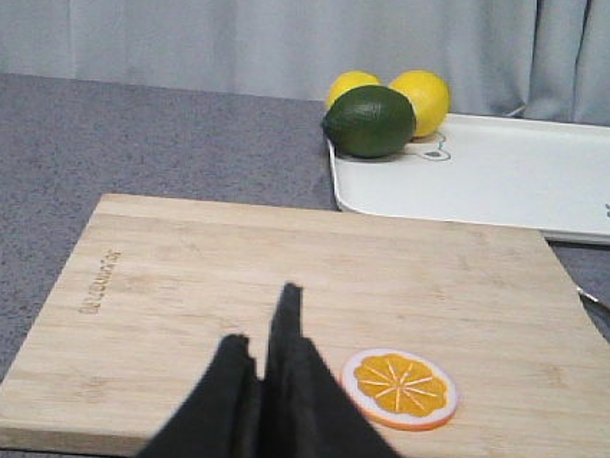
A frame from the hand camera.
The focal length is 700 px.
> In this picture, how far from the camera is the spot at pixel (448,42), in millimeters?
Close to 809 mm.
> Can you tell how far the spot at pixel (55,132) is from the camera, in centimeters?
That's 66.5 cm.
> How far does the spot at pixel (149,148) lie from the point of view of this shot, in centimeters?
Somewhere near 65.2 cm.
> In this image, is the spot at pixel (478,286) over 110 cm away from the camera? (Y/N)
N.
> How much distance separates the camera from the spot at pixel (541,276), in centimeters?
Maybe 48.2 cm.
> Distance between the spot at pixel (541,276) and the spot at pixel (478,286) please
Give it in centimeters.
Straight line: 5.1 cm.
